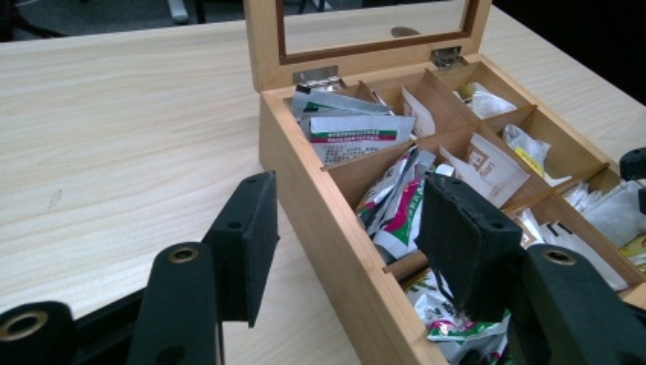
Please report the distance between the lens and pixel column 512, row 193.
Pixel column 512, row 193 sits about 9.2 in away.
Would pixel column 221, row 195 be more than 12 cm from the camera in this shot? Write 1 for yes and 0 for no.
1
